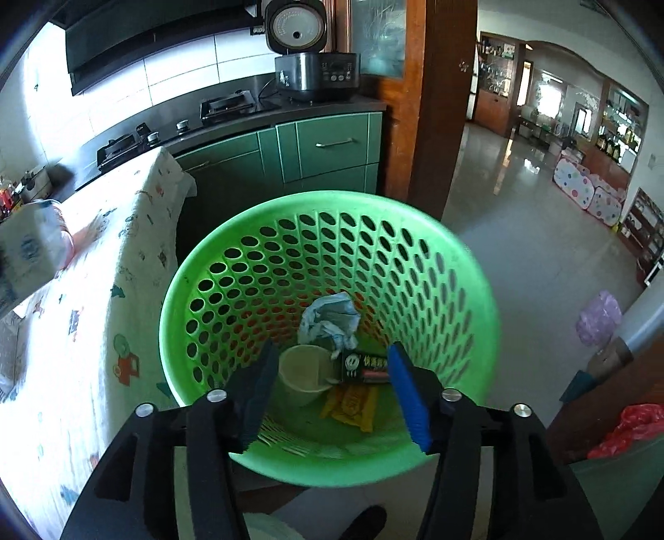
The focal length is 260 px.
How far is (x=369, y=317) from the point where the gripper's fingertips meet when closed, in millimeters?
253

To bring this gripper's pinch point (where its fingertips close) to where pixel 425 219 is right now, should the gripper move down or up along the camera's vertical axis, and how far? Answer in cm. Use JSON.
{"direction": "up", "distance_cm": 10.0}

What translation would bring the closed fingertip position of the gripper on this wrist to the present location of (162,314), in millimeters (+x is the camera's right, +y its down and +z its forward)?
(-135, -12, 42)

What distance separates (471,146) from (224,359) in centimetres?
364.0

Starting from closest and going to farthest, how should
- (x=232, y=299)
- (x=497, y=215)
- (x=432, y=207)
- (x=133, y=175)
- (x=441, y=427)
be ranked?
1. (x=441, y=427)
2. (x=232, y=299)
3. (x=133, y=175)
4. (x=432, y=207)
5. (x=497, y=215)

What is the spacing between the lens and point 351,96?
734 millimetres

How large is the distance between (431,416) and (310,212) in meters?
0.247

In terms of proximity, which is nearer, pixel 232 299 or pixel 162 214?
pixel 232 299

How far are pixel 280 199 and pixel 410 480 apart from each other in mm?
897

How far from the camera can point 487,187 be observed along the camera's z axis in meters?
1.894

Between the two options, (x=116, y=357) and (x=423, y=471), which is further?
(x=423, y=471)

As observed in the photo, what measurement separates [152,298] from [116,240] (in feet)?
0.284

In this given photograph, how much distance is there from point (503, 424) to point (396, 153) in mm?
986

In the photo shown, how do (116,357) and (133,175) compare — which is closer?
(116,357)

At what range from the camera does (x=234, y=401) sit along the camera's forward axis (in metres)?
0.073

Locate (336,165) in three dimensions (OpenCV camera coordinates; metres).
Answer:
(0.021, -0.418, 0.845)

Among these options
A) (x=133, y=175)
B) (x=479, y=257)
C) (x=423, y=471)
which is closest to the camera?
(x=133, y=175)

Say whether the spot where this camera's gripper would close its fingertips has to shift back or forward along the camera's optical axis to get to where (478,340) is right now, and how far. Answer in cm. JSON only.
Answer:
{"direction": "forward", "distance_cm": 3.5}

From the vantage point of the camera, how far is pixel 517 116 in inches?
123.03

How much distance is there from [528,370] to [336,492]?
3.090 ft

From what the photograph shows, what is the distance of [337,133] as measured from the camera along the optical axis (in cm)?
75.1

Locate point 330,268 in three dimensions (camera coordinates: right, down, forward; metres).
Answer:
(-0.001, -0.019, 0.334)

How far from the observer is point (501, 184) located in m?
1.962

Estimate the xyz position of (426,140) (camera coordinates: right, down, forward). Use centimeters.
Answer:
(34.7, -51.5, 77.5)

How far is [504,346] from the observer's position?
0.941m

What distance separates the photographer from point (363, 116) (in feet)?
2.419

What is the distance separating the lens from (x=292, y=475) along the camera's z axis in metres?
0.105
